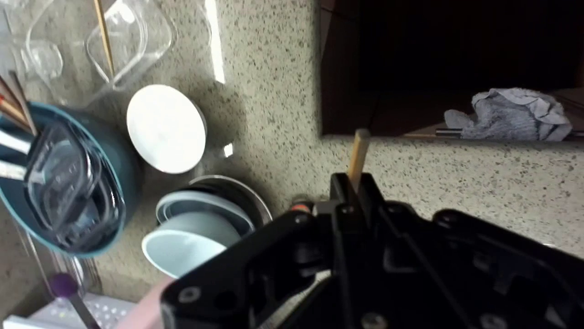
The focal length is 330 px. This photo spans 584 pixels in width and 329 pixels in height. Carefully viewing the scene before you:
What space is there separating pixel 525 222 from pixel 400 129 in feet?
0.83

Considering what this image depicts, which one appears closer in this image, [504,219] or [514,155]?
[514,155]

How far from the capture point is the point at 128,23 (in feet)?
1.62

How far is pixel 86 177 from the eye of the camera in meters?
0.46

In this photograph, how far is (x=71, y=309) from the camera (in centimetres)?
72.8

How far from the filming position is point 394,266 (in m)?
0.11

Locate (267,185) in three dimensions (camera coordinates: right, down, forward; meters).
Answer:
(-0.042, 0.032, 0.522)

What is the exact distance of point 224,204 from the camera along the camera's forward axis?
17.55 inches

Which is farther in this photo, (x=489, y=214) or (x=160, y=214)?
(x=160, y=214)

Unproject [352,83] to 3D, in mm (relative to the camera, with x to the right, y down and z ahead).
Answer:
(172, -238, 981)

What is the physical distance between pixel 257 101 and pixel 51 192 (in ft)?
1.17

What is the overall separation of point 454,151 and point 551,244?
174 mm

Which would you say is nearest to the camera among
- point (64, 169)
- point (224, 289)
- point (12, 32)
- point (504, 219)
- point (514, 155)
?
point (224, 289)

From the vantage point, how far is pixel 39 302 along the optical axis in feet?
2.48

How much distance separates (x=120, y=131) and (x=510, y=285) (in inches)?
23.03

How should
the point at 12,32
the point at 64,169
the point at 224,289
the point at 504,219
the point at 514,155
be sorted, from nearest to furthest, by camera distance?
the point at 224,289
the point at 514,155
the point at 504,219
the point at 64,169
the point at 12,32

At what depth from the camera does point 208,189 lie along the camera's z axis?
1.507ft

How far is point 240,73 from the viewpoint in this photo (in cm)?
47.1

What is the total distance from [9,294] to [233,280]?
2.854ft

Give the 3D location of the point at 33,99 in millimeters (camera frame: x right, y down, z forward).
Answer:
(-459, -116, 593)

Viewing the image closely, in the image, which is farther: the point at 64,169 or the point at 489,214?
the point at 64,169

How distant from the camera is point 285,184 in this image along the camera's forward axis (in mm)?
513

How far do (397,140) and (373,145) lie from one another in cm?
3.2
